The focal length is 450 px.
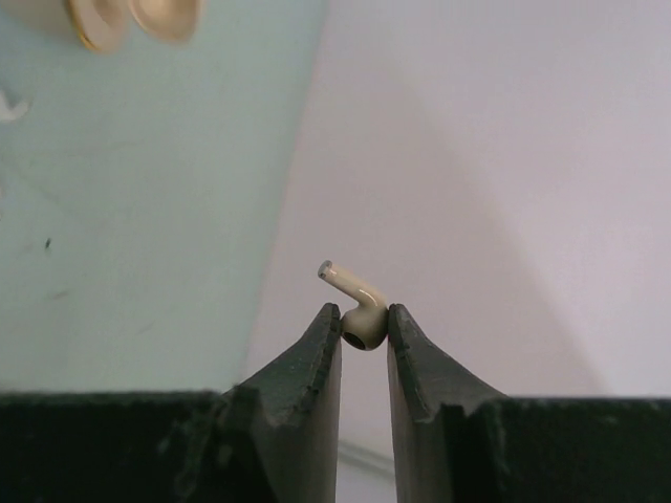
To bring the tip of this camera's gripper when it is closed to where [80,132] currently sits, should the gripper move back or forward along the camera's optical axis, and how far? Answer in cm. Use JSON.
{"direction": "forward", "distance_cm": 18.7}

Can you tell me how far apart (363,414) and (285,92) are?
0.551 metres

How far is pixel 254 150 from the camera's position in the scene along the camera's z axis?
62.2 cm

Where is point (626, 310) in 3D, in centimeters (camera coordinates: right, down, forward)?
(43.7, 8.9, 64.5)

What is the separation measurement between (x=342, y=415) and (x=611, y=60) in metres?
0.704

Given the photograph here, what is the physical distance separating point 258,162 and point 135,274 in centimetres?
25.5

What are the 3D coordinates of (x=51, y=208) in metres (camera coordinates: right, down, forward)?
(-0.201, -0.031, 0.333)

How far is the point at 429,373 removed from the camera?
0.270 ft

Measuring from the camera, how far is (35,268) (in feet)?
1.104

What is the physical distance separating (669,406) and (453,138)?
689 mm

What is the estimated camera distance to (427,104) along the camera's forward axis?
0.680m

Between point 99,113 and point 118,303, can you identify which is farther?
point 118,303

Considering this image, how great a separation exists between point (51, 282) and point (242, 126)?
0.968 ft

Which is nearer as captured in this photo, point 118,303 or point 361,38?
point 118,303

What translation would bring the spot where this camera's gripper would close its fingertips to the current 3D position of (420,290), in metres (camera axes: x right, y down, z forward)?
(0.131, 0.046, 0.582)

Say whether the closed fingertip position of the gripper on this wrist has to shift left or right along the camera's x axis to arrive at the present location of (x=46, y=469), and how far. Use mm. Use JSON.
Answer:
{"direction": "left", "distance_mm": 29}

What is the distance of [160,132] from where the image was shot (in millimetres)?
422

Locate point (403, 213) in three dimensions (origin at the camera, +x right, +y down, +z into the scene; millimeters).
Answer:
(109, -61, 719)

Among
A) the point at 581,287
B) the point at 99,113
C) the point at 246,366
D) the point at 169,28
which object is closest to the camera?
the point at 169,28

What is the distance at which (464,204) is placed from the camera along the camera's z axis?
68.8 centimetres

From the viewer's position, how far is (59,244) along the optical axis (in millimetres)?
350

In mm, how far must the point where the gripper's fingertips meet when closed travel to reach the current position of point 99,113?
297

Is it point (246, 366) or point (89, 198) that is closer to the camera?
point (89, 198)

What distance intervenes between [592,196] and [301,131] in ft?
1.511

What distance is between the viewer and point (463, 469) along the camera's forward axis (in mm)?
35

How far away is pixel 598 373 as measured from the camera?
671mm

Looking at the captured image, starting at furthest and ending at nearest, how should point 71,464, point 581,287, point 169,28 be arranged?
point 581,287 → point 169,28 → point 71,464
